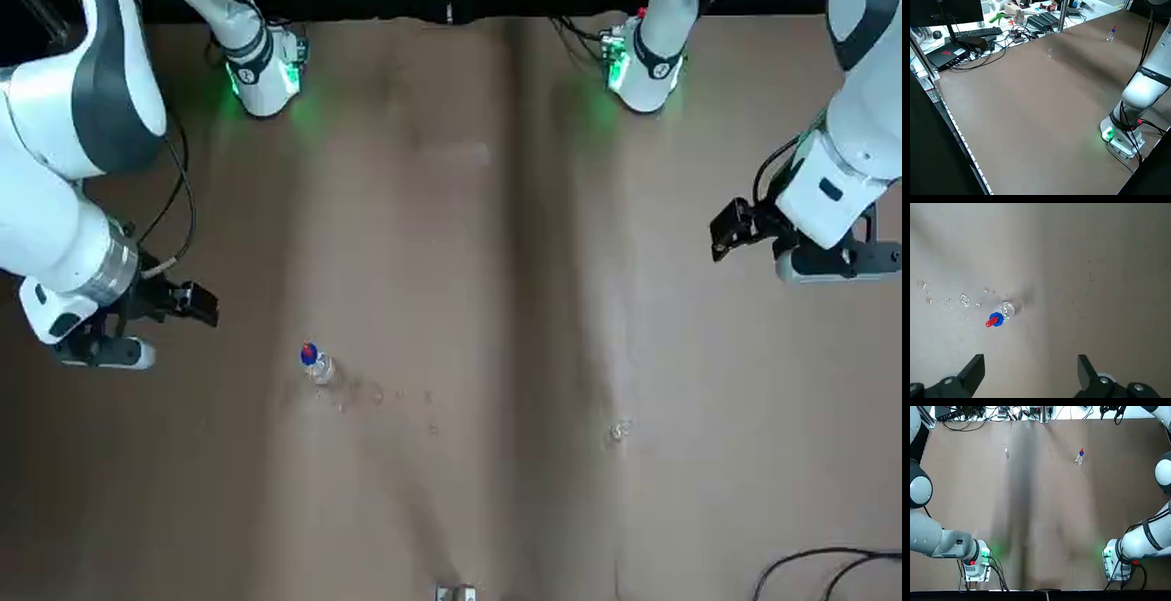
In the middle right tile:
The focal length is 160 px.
Would moving the gripper 10 centimeters in its pointing direction leave it still before the dropper bottle at (x=1000, y=315)? yes
Should you shift left or right to be lined up with the dropper bottle at (x=1000, y=315)? left
